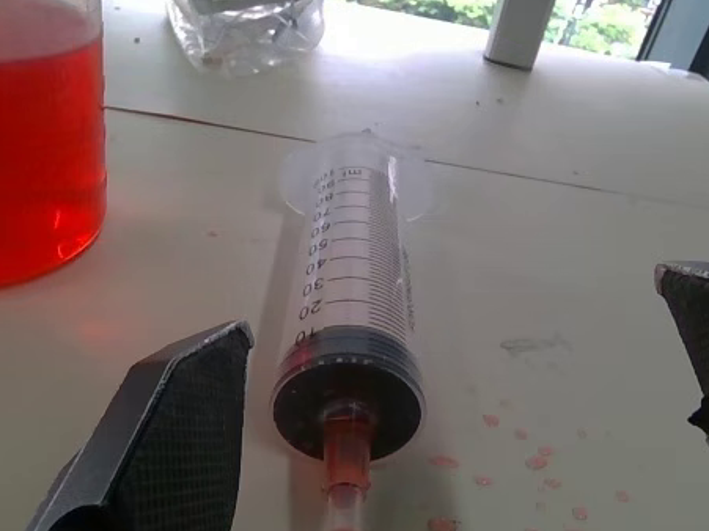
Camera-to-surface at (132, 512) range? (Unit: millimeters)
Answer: ~61 mm
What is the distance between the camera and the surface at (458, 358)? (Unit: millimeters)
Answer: ~195 mm
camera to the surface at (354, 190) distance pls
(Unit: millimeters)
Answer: ~216 mm
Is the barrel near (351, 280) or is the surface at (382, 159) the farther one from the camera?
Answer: The surface at (382, 159)
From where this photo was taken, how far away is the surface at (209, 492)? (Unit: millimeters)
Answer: ~77 mm
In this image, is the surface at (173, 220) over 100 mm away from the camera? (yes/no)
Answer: Yes
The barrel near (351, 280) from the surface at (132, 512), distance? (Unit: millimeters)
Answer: ~112 mm
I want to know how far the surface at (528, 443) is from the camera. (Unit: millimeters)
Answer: ~169 mm
